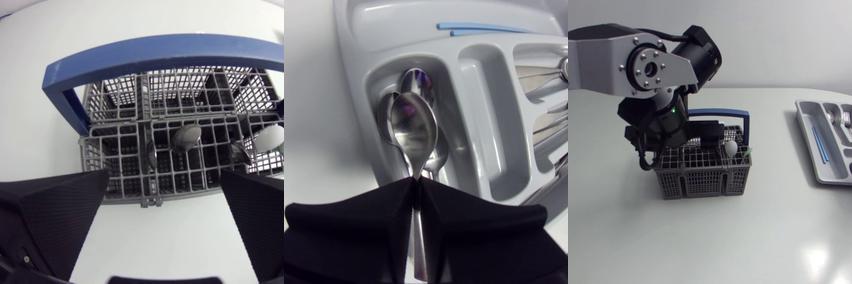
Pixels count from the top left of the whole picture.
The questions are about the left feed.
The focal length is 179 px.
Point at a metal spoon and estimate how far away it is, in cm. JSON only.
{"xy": [188, 136], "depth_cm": 13.9}
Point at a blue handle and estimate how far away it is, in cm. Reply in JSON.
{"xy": [188, 54], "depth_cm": 7.4}
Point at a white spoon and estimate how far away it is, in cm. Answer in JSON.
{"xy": [269, 138], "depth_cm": 14.4}
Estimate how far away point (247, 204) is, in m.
0.074
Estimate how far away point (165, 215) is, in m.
0.250
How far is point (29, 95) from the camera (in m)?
0.297
